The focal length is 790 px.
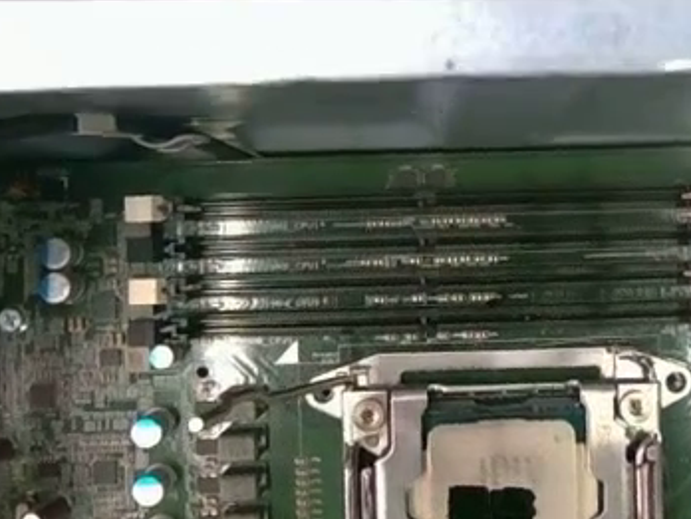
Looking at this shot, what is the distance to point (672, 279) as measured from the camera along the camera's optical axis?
20.0 cm

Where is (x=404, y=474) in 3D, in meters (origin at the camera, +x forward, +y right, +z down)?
(0.204, 0.015, 0.055)

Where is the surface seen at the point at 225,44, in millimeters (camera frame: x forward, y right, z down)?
(62, -9, -17)

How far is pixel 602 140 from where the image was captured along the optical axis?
0.20 metres

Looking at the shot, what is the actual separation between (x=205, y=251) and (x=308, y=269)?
27 mm

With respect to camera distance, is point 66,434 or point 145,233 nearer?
point 145,233

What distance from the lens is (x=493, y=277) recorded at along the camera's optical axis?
0.676ft

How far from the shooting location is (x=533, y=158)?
0.668ft

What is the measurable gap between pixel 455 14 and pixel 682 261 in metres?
0.16

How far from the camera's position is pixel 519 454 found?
20.1 cm

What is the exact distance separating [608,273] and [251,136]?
3.95 inches

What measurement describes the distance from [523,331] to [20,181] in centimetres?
13.9

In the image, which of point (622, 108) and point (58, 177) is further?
point (58, 177)

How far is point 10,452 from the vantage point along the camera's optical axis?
0.22 metres

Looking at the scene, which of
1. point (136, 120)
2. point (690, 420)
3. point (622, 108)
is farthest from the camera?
point (690, 420)

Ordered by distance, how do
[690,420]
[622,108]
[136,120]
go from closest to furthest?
[622,108], [136,120], [690,420]

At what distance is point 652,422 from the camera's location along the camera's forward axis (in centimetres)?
20.0

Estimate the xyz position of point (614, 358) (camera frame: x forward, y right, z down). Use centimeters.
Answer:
(20.3, 7.1, 2.6)

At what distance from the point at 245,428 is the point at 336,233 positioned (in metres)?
0.06

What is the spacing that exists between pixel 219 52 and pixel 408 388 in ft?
0.51

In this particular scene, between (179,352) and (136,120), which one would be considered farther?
(179,352)

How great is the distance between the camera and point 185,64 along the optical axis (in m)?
0.06

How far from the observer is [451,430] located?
0.20 meters
